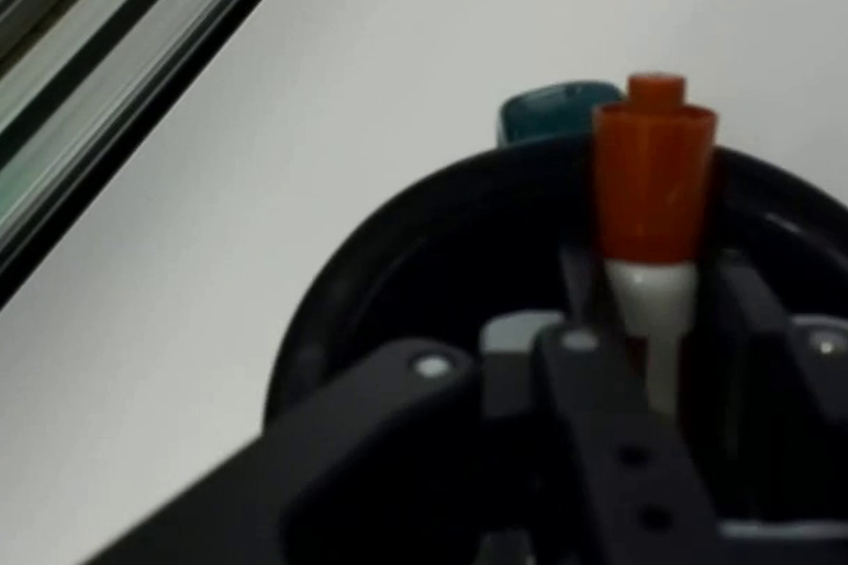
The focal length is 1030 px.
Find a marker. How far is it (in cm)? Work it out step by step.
Location: (654, 132)
Opposite edges: (597, 236), (699, 248)
Apparent span = sqrt((699 - 597)^2 + (248 - 236)^2) = 103 px
Physical span ≈ 1.5 cm
Depth = focal length * physical span / apparent span = 1030 * 1.5 / 103 = 15.0 cm
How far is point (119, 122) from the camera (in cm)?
29.7
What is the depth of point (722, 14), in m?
0.31
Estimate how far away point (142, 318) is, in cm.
26.2
